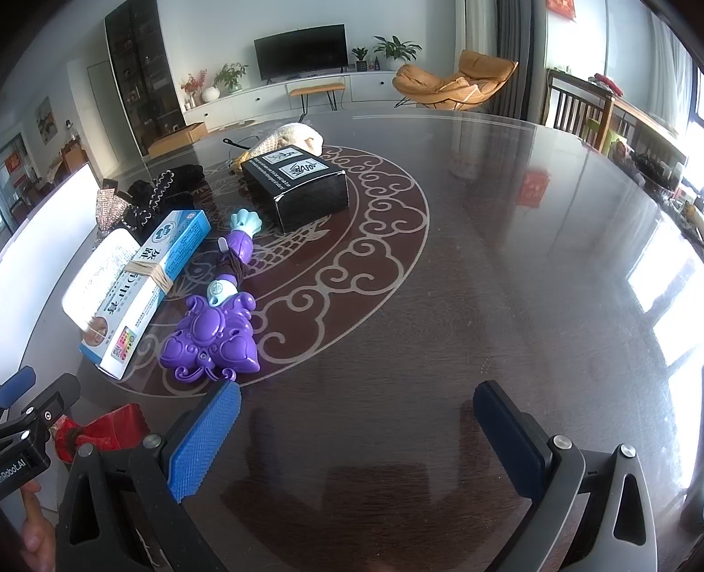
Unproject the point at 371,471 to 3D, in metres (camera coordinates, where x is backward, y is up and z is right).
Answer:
(-0.096, -0.076, 0.008)

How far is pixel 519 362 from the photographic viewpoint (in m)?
0.12

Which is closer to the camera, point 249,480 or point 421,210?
point 249,480

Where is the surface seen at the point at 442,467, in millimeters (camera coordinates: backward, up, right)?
(-93, -75, 38)

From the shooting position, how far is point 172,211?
0.22m

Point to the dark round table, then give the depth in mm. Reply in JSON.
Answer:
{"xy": [508, 263], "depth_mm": 166}

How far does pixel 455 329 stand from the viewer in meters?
0.14

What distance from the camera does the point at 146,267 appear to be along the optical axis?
0.16m

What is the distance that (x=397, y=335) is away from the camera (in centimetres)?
13.8

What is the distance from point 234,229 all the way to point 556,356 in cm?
21.7

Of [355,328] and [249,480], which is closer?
[249,480]

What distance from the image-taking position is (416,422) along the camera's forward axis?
0.11 m

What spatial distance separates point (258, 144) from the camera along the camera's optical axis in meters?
0.26

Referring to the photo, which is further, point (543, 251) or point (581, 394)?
point (543, 251)

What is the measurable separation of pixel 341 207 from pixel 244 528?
21.7 cm

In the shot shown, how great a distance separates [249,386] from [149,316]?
0.10 m

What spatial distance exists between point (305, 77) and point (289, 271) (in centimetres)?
286.2

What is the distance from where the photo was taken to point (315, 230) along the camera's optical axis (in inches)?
7.94
